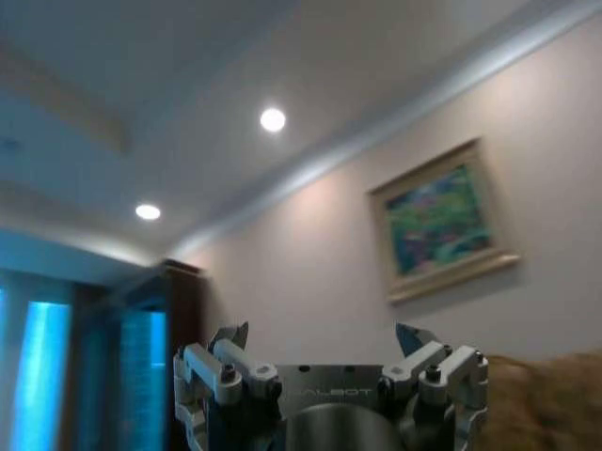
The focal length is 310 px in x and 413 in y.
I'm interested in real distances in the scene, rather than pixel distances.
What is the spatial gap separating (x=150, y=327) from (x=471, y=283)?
8.592ft

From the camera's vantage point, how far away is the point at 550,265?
5.456 ft

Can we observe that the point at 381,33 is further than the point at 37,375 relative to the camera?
No

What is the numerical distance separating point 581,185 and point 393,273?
1081mm

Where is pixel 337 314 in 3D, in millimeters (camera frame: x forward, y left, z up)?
(2242, -239, -464)

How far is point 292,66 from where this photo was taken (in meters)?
2.017

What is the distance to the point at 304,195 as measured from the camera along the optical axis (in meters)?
2.631

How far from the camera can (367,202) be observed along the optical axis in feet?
7.564

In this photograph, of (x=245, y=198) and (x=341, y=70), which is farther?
(x=245, y=198)

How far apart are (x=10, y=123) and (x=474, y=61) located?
306.3 centimetres

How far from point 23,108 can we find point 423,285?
103.77 inches

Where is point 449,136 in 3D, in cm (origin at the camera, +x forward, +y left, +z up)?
(209.7, -99.4, 48.1)

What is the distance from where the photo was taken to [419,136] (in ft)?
7.242

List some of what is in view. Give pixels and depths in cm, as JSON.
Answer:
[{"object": "framed painting", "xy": [442, 221], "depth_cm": 198.7}]

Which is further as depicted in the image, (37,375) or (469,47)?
(37,375)

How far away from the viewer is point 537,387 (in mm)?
1383

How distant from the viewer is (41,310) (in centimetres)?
333.1

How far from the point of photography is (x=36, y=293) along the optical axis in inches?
130.62
